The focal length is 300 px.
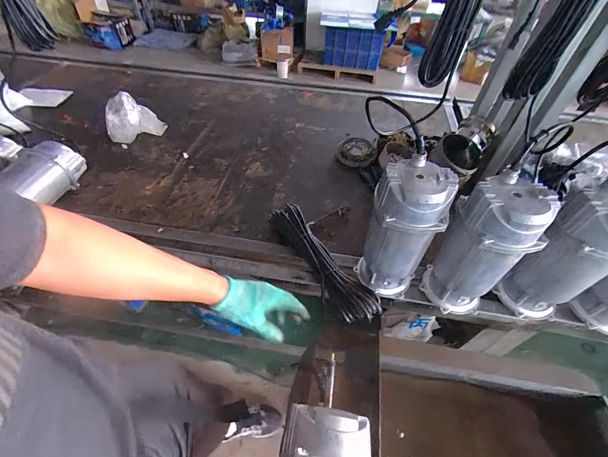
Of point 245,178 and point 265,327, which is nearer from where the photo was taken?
point 265,327

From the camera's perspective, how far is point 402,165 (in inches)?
20.99

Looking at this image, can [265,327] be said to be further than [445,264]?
No

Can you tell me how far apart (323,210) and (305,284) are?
0.25 metres

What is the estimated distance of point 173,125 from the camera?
116.8 centimetres

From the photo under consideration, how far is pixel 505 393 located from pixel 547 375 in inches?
3.77

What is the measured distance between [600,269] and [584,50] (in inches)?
19.16

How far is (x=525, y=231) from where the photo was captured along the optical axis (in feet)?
1.53

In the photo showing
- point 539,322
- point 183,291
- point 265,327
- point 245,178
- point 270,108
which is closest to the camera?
point 183,291

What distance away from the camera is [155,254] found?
17.17 inches

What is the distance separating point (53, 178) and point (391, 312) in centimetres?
133.6

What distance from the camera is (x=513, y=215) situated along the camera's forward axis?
46.0cm

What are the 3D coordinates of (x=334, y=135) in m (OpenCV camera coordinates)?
(0.119, -0.362, 1.158)

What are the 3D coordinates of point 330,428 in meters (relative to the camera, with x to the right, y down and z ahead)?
(0.036, 0.273, 0.409)

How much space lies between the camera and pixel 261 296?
0.51 metres

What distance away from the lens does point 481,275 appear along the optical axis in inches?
21.73

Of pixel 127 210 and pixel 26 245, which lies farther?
pixel 127 210

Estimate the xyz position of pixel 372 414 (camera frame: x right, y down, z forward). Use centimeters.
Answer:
(11.9, 32.4, 51.9)

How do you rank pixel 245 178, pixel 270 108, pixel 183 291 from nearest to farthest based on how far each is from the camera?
pixel 183 291
pixel 245 178
pixel 270 108

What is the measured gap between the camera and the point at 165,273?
437 mm

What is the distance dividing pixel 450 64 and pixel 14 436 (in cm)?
82.6

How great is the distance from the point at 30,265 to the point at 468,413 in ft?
2.62

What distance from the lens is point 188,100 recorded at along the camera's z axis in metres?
1.38
